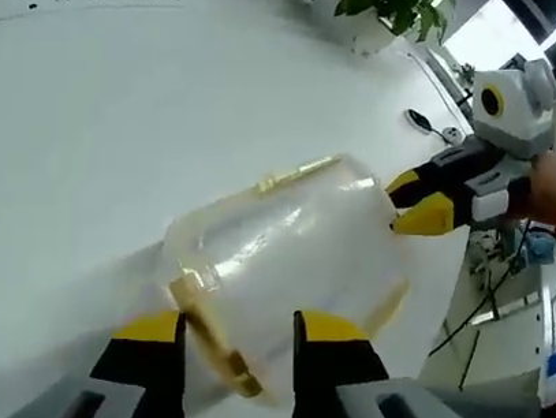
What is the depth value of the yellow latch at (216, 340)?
Looks like 11.3 centimetres.
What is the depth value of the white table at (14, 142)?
Looks like 13.7 centimetres.
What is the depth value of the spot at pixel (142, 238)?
Looks like 17.6 centimetres.
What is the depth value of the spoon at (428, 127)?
Looks like 65.2 centimetres.
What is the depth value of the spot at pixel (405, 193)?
Looks like 23.6 centimetres.
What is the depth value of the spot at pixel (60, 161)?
Looks like 15.7 centimetres.
